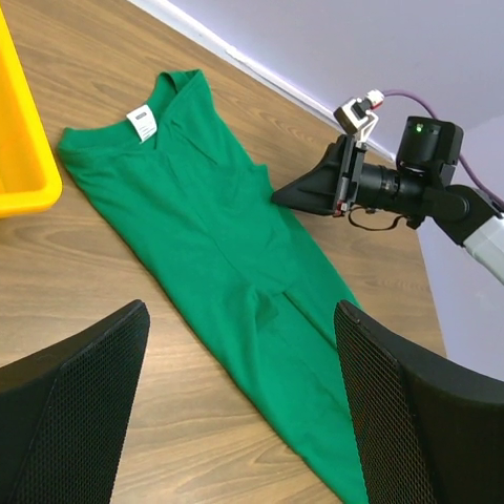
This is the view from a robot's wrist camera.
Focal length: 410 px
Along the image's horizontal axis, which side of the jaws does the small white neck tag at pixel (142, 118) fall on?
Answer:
left
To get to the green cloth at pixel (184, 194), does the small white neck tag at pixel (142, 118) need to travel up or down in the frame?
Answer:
down
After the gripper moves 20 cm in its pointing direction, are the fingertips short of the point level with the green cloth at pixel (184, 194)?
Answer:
yes
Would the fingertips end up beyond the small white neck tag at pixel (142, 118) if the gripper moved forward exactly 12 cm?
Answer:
no
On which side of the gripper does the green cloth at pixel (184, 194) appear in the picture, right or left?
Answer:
left
